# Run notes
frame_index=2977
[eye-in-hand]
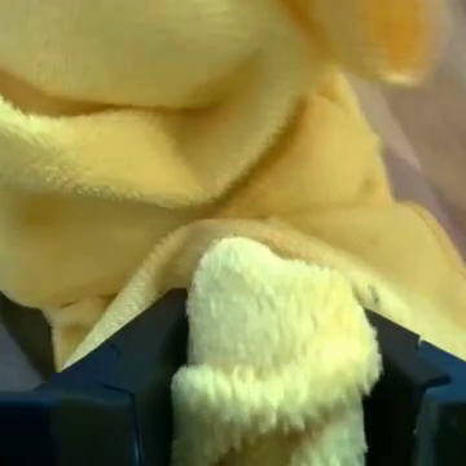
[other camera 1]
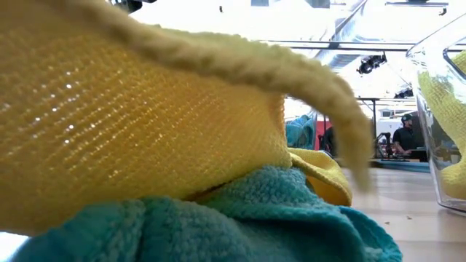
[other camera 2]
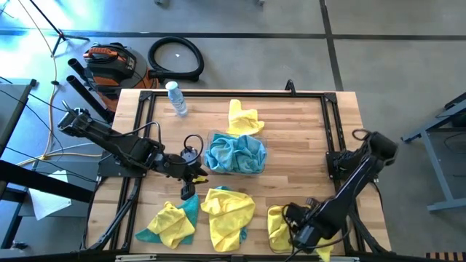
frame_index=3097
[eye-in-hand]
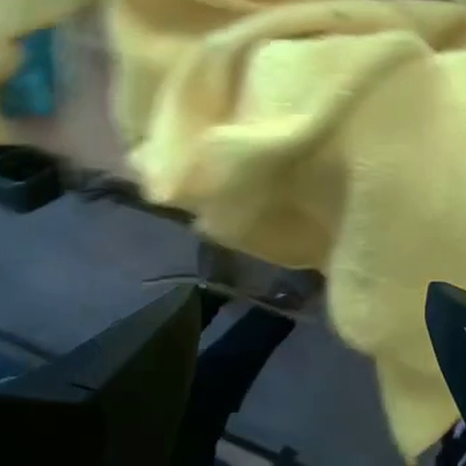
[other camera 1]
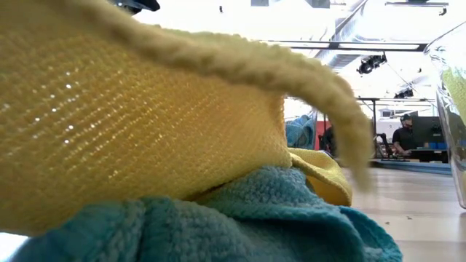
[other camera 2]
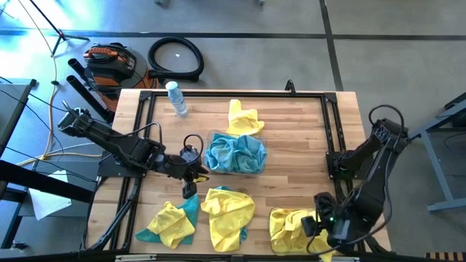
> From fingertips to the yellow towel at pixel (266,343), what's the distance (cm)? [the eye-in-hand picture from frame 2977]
about 3.6 cm
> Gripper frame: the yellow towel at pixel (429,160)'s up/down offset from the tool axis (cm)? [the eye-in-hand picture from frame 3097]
2.4 cm up
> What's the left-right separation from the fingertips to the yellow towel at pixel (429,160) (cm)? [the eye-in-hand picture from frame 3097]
4.4 cm right
